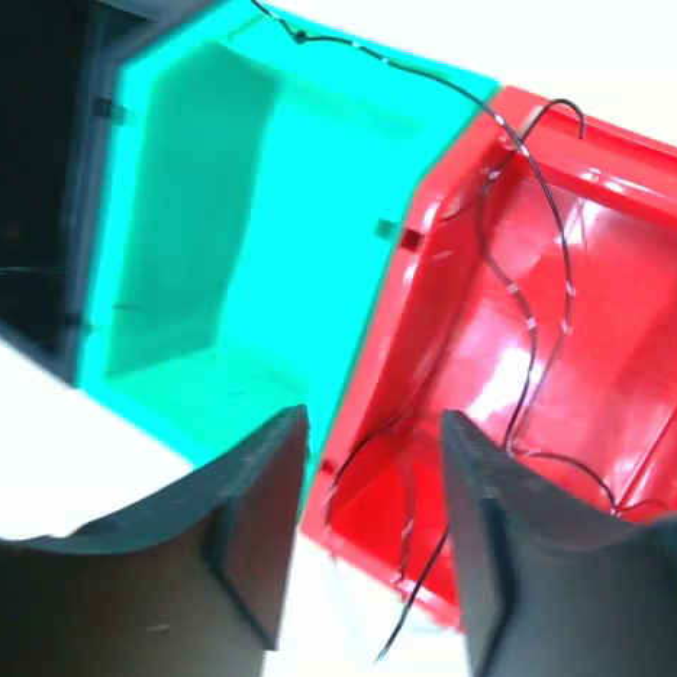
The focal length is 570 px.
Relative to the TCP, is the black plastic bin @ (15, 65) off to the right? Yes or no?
No
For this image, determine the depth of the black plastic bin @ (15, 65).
Approximately 26.5cm
